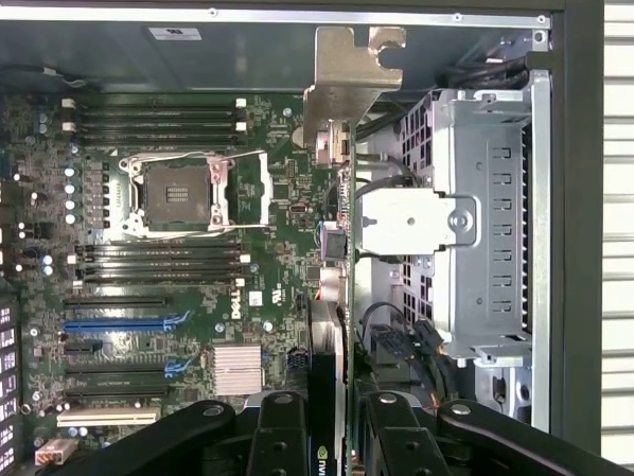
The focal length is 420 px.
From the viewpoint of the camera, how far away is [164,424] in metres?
0.091

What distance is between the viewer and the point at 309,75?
1.102 feet

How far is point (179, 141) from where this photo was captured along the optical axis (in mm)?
370

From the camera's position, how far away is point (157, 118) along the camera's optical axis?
1.210 ft

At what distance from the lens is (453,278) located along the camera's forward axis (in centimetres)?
30.9

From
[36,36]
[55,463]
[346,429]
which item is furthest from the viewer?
[55,463]

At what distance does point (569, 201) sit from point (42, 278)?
0.414 metres

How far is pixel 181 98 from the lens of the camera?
1.216 ft

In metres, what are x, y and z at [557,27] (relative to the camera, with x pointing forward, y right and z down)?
(0.240, 0.138, -0.121)

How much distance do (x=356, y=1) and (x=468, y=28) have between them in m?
0.067

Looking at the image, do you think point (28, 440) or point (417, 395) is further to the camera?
point (28, 440)

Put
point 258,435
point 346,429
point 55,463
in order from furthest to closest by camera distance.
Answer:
point 55,463, point 346,429, point 258,435

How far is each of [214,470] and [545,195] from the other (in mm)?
230

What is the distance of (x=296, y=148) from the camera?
37.9 centimetres

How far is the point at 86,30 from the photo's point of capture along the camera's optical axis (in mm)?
242

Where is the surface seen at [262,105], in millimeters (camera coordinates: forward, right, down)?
(377, -49, -120)

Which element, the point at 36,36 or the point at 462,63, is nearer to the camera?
the point at 36,36

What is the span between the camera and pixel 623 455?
41.7cm

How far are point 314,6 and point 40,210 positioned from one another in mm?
297

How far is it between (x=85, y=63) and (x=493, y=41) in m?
0.290

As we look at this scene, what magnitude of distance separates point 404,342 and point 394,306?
80mm

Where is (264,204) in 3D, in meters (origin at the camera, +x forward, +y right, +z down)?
(0.377, -0.047, -0.031)

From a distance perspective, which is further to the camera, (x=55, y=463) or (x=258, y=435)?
(x=55, y=463)
